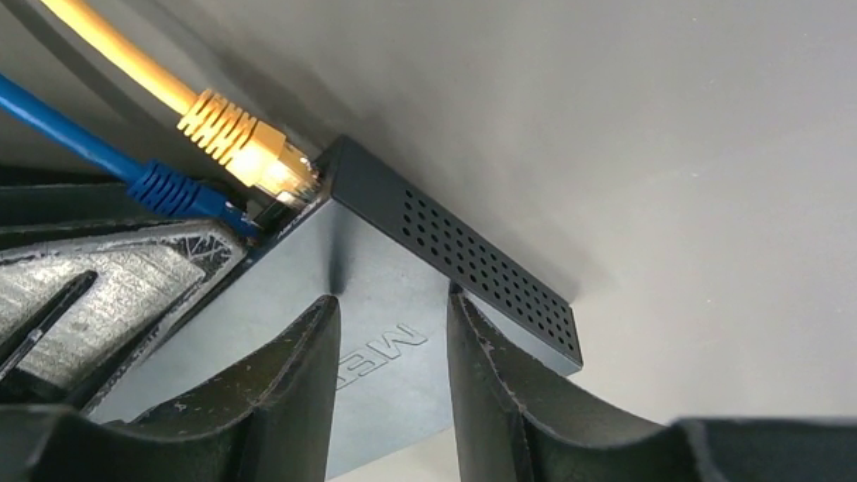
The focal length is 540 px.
Prompt: Measure the sideways offset of the little blue plastic plug at (168, 186) from the jaws.
Response: Left by 6.0 cm

Prompt: how far r the fingers from the flat black box at (477, 260)
Response: About 3.1 cm

Prompt: How far to go forward till I'm level with the little blue plastic plug at (168, 186)?
Response: About 2.2 cm

